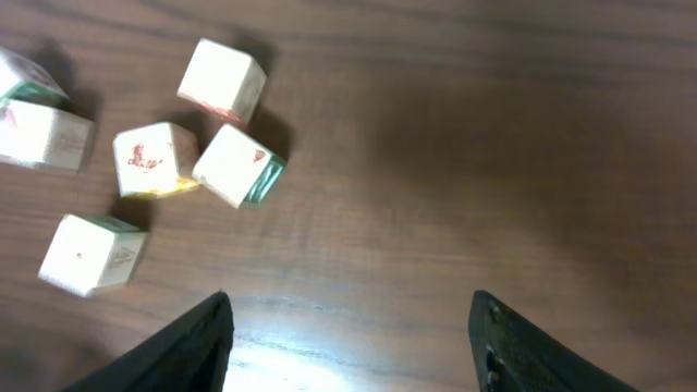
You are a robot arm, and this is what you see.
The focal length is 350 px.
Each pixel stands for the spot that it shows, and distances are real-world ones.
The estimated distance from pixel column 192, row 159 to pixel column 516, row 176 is 18.2 cm.
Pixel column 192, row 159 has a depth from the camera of 19.9 cm.
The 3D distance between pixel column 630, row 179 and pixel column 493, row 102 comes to 8.4 cm.
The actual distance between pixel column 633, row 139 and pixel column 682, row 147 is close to 2.5 cm.
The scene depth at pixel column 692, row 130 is 19.2 cm.
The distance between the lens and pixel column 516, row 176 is 19.6 cm.
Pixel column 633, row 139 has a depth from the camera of 19.3 cm.
